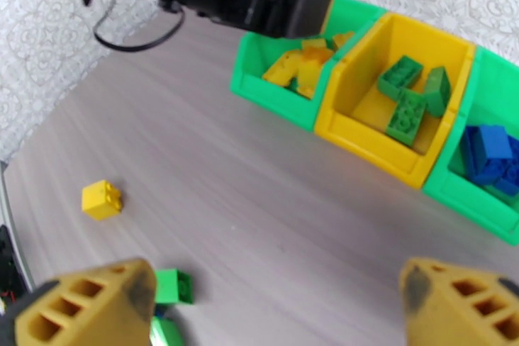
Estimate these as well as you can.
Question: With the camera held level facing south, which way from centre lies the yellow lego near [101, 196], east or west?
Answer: east

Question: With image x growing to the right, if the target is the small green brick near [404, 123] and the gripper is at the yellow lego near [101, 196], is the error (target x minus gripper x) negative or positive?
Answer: positive

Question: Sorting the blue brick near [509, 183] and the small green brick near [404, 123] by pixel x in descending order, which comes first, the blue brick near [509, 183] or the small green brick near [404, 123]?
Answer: the blue brick

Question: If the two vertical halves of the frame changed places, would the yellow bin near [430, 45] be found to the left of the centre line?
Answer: yes

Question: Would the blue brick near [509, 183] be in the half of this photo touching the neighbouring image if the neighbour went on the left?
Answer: no

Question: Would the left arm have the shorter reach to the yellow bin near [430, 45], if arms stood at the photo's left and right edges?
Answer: no

